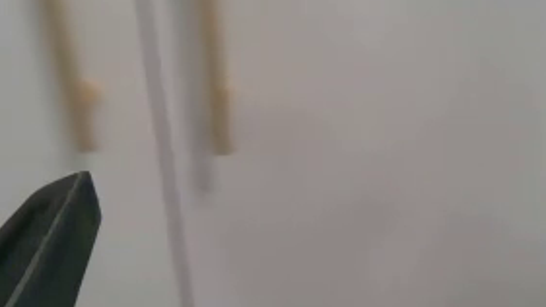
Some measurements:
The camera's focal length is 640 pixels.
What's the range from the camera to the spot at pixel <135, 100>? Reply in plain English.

About 36.9 cm from the camera.

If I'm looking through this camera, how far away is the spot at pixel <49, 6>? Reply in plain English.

It's 33.9 cm away.

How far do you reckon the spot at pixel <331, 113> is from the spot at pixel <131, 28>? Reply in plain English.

~11.9 cm

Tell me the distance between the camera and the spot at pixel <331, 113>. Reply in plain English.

Maybe 36.8 cm.

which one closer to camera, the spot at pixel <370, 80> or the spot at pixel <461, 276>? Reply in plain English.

The spot at pixel <370, 80>, it seems.

